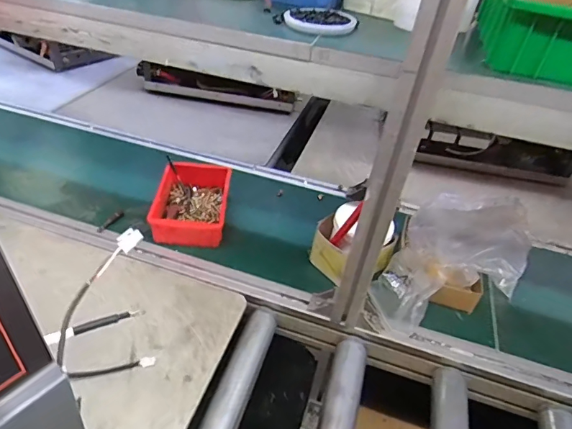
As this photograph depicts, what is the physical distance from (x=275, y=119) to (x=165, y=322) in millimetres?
752

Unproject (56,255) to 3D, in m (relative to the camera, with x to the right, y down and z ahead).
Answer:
(-0.387, 0.070, 0.710)

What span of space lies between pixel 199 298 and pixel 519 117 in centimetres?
50.6

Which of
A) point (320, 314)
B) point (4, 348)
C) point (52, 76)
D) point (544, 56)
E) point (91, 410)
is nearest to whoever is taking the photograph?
point (4, 348)

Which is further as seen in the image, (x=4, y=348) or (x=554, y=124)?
(x=554, y=124)

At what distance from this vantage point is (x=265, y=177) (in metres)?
0.975

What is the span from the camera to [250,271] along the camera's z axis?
0.755 meters

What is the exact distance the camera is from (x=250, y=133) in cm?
117.7

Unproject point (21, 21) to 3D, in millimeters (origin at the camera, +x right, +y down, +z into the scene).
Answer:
(-360, -262, 571)

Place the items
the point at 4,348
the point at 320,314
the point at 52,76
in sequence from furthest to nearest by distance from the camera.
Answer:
the point at 52,76
the point at 320,314
the point at 4,348

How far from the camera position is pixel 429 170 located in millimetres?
1079

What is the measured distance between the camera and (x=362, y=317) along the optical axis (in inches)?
26.35

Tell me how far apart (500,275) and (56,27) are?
2.511 feet

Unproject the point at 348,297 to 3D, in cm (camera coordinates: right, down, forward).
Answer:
(9.2, 12.3, 65.0)

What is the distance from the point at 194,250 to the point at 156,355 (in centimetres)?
21.2

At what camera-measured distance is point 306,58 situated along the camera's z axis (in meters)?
0.496

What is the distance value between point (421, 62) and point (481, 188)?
2.347ft

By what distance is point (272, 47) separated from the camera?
0.503m

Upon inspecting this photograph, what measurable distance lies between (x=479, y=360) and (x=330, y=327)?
22.1cm

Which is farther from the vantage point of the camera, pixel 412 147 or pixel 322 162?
pixel 322 162

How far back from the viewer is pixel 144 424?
0.532 meters

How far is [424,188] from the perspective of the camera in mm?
1077

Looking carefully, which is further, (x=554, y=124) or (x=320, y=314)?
(x=320, y=314)
